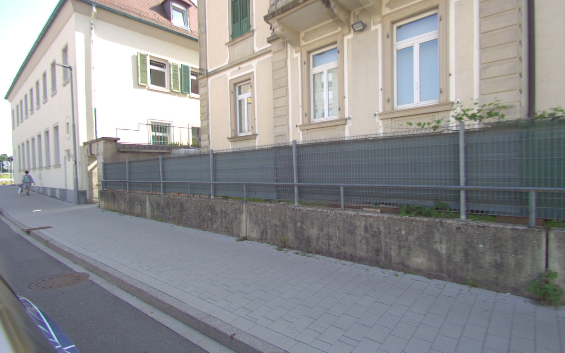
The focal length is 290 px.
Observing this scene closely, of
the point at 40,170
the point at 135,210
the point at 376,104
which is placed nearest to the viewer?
the point at 376,104

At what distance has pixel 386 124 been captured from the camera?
6861 millimetres

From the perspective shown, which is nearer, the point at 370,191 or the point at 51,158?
the point at 370,191

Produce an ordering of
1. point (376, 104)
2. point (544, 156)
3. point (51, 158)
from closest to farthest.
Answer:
point (544, 156)
point (376, 104)
point (51, 158)

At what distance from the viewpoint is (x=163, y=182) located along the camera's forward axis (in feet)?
27.8

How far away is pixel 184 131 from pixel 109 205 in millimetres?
7545

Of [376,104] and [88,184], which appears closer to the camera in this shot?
[376,104]

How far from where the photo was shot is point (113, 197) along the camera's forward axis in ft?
35.4

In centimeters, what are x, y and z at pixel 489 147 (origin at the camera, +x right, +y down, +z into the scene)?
(239, -31, 331)

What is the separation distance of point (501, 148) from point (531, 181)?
0.43 meters

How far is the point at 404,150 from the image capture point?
12.9ft

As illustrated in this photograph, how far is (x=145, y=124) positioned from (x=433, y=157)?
42.1 ft

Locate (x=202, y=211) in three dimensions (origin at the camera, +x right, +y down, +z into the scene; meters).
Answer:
(-1.76, 0.81, 6.84)

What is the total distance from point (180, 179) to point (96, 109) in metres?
9.18

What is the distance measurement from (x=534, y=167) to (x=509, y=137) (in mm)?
389

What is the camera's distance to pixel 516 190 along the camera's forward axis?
3185 mm

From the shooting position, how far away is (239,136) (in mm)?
11025

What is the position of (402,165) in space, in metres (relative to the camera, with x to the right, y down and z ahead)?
(1.67, -0.13, 3.95)

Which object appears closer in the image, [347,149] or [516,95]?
[347,149]

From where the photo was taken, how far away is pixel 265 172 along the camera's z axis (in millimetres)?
5714

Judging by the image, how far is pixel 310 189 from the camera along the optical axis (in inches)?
196

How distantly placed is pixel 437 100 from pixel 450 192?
3.47 metres

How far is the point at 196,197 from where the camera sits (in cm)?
703
